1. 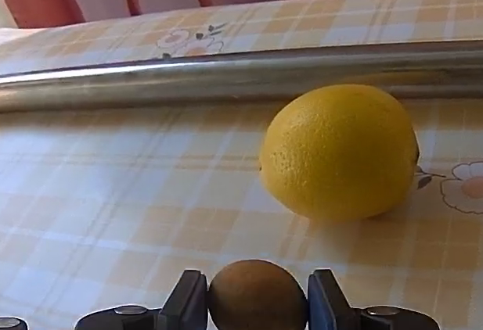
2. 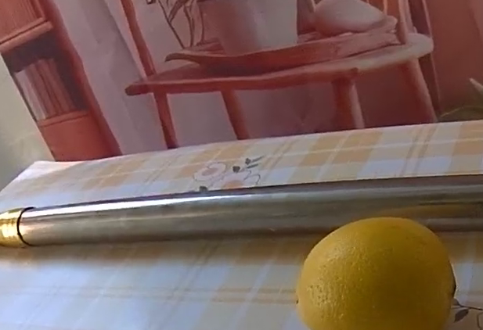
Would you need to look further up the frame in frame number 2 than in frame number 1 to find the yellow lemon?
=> No
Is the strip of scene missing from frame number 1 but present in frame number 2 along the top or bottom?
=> Top
